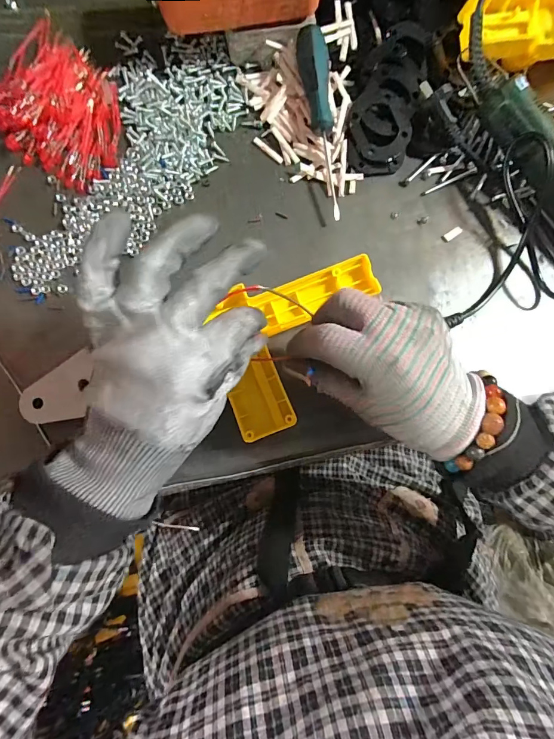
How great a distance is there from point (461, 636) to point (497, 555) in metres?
0.773

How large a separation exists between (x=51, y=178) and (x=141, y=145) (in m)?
0.078

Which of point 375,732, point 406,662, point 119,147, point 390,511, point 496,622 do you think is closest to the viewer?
point 375,732

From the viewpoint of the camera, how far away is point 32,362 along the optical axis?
291mm

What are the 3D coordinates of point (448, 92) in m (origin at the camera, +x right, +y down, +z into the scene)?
(0.149, -0.241, 0.327)

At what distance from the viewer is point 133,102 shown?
0.322m

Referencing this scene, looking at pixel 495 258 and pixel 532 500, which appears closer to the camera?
pixel 532 500

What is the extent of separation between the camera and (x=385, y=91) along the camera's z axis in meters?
0.335

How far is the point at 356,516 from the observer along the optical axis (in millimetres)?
381

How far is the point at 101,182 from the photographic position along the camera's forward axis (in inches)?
12.22

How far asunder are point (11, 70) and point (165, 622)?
512 millimetres

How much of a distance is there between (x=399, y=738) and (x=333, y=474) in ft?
0.990

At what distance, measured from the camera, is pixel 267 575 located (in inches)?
12.71

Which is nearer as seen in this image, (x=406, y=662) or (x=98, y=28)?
(x=406, y=662)

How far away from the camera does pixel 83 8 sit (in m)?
0.326

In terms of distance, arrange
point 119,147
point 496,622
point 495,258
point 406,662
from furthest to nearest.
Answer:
point 495,258
point 119,147
point 496,622
point 406,662

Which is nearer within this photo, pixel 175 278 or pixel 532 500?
pixel 175 278

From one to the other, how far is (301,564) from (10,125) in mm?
437

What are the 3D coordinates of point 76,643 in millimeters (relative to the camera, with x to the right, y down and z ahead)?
(-425, 580, 793)

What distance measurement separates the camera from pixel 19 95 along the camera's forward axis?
11.90 inches

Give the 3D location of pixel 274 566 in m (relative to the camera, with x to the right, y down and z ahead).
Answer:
(-0.002, 0.169, 0.322)

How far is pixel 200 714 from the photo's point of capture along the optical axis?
0.177 m

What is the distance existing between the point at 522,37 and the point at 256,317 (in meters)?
0.371
